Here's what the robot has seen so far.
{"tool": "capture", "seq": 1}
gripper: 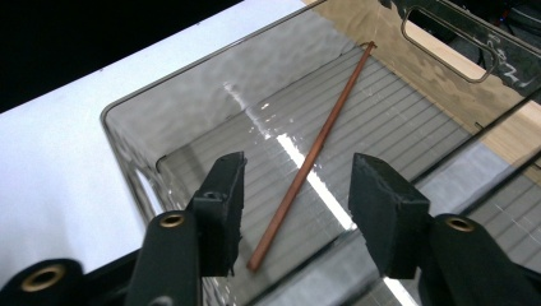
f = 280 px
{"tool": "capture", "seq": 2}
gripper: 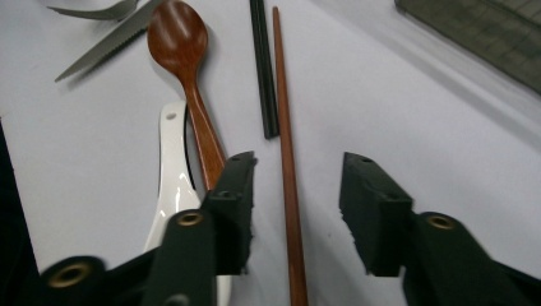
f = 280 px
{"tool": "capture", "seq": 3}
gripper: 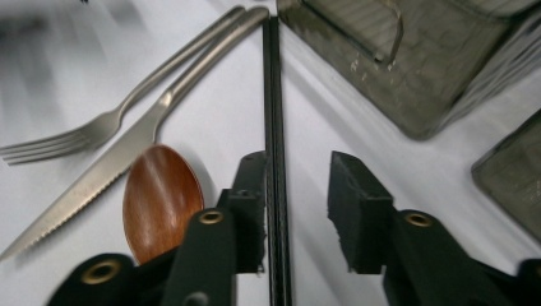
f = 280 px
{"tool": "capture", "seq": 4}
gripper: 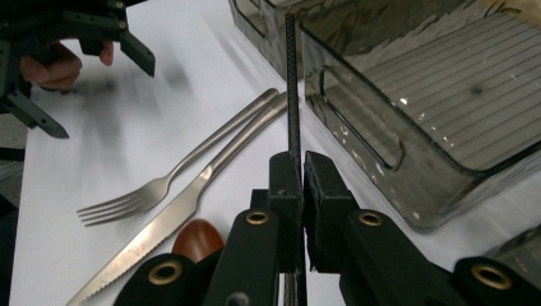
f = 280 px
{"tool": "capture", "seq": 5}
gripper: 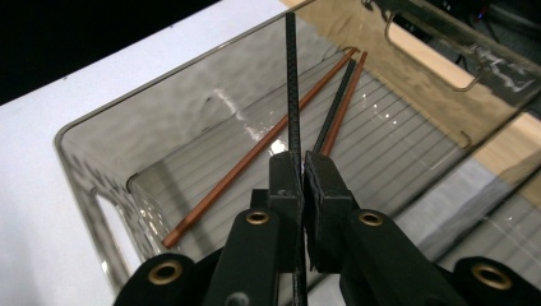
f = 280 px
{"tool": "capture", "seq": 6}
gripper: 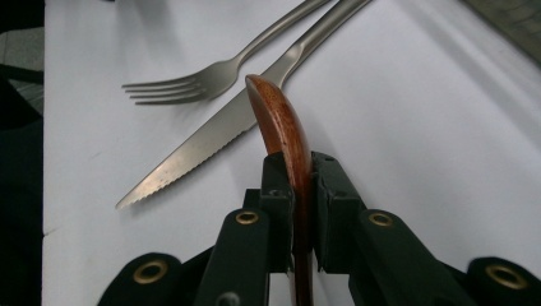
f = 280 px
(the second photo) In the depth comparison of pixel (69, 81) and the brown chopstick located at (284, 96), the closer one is the brown chopstick located at (284, 96).
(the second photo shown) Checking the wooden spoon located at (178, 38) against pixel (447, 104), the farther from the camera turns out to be the wooden spoon located at (178, 38).
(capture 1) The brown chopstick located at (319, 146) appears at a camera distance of 237 millimeters.
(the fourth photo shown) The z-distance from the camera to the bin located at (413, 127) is 133 millimeters.
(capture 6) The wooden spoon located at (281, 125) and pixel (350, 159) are 54 millimeters apart.
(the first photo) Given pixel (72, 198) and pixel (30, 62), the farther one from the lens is pixel (30, 62).
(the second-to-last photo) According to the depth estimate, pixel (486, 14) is 1141 millimeters from the camera.
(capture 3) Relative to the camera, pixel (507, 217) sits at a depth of 129 millimeters.
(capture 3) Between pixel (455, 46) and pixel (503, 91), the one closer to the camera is pixel (455, 46).
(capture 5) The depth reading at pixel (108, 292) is 192 millimeters.
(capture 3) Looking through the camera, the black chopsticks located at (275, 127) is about 165 millimeters away.
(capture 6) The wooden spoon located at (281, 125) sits 91 millimeters from the camera.
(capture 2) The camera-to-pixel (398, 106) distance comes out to 157 millimeters.
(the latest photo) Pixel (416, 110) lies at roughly 138 millimeters from the camera.
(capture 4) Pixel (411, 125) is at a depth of 134 millimeters.
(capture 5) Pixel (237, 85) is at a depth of 231 millimeters.
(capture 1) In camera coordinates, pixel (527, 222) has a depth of 196 millimeters.
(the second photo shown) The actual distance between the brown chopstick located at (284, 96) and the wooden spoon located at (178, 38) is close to 83 millimeters.
